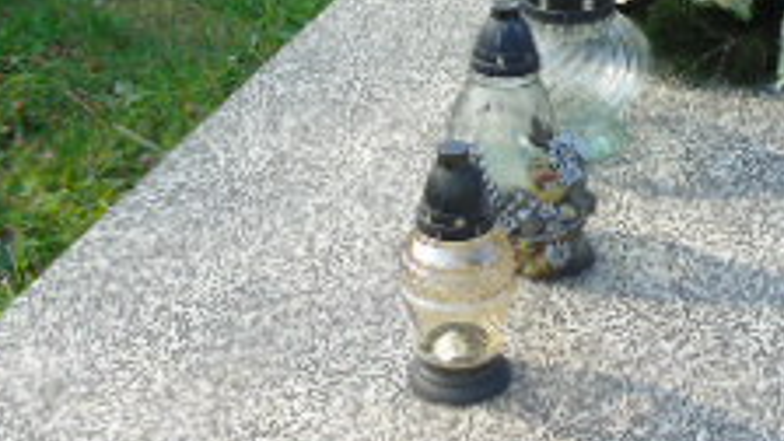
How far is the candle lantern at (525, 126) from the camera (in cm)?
171.8
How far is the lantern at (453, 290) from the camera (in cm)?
150.1
